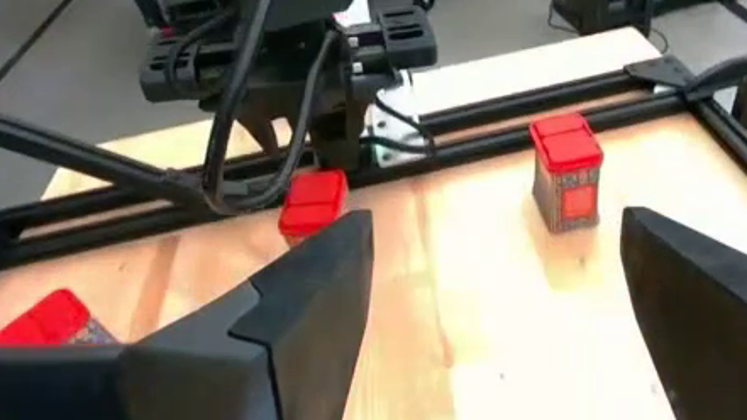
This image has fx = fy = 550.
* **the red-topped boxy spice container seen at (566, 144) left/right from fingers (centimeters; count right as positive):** 8.9
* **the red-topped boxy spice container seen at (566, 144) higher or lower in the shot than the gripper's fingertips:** higher
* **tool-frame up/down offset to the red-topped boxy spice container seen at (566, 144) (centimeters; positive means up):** -10.8
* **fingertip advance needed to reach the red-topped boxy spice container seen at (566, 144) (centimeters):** 31.5
